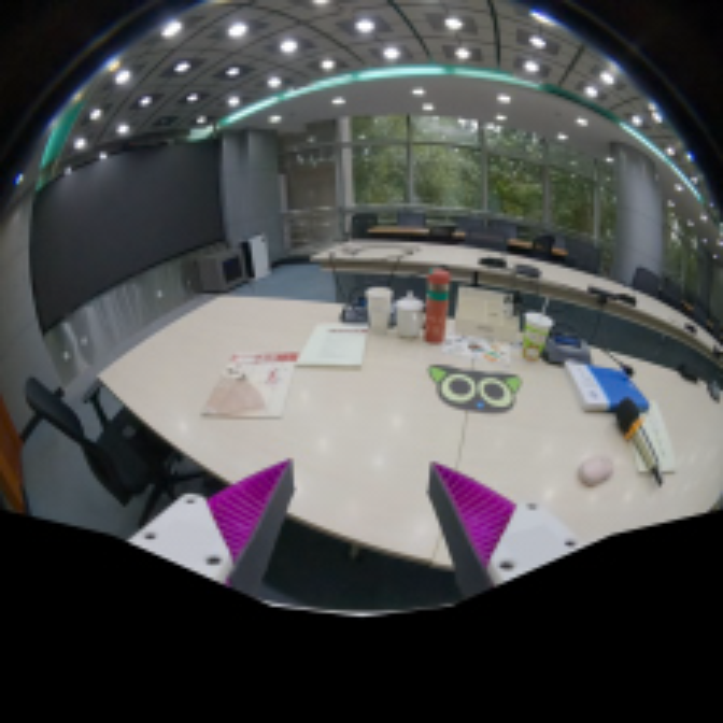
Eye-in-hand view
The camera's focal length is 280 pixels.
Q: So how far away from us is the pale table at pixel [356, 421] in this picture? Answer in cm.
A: Depth: 58.2cm.
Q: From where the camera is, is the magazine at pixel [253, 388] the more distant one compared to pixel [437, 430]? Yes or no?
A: yes
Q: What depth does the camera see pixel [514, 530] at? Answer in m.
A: About 0.078m from the camera.
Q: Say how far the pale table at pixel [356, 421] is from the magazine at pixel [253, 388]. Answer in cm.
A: ~29.1cm
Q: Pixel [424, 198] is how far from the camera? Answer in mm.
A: Close to 4489mm.
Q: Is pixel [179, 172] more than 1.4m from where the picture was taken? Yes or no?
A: yes
